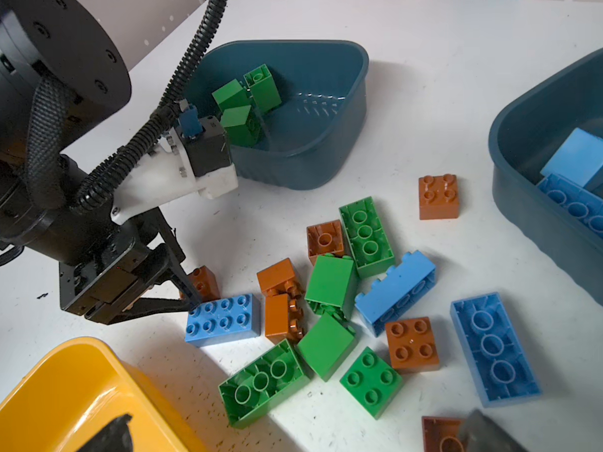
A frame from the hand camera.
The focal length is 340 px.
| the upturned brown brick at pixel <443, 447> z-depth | 20.0 cm |
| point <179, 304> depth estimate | 29.0 cm |
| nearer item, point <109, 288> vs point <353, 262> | point <109, 288> |
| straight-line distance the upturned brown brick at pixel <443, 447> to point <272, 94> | 39.3 cm |
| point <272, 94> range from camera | 44.3 cm |
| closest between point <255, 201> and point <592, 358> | point <592, 358> |
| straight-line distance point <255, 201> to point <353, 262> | 15.6 cm |
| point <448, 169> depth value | 32.9 cm |
